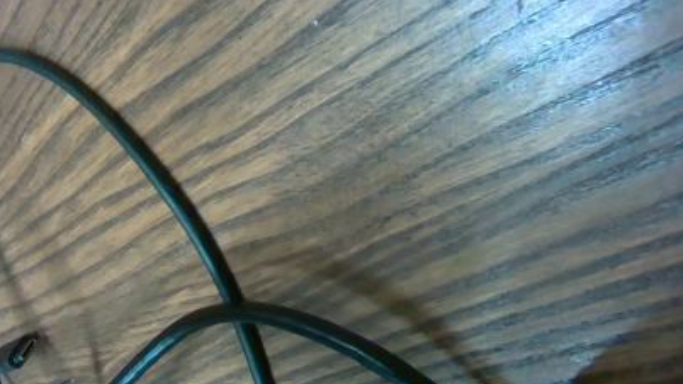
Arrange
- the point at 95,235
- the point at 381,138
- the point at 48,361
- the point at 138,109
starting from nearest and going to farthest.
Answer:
the point at 381,138 → the point at 138,109 → the point at 95,235 → the point at 48,361

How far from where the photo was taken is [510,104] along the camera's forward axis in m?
0.090

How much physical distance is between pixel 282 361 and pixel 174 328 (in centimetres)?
3.2

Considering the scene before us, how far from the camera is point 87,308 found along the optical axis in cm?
17.2

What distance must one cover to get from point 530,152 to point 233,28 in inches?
2.45

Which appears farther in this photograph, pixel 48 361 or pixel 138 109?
pixel 48 361

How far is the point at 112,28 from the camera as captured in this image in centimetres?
12.9

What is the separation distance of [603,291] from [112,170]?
0.119 metres

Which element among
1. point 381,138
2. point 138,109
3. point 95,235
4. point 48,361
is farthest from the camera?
point 48,361

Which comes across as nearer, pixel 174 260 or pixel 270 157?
pixel 270 157

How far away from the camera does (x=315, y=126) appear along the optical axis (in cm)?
10.9

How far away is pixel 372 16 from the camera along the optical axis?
9.7 centimetres

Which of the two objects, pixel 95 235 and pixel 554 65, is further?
pixel 95 235

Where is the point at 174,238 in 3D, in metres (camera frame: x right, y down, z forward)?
(-0.044, 0.012, 0.140)

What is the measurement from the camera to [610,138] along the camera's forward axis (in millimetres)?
85

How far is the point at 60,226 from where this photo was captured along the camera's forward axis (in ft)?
0.545

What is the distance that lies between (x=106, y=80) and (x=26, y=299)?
0.343 ft

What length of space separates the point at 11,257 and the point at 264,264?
0.120 meters

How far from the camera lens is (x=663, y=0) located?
0.253ft

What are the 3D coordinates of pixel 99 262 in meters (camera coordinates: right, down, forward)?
(-0.074, 0.021, 0.161)

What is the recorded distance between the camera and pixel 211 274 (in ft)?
0.439

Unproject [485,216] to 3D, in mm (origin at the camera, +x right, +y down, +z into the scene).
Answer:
(24, 4, 97)
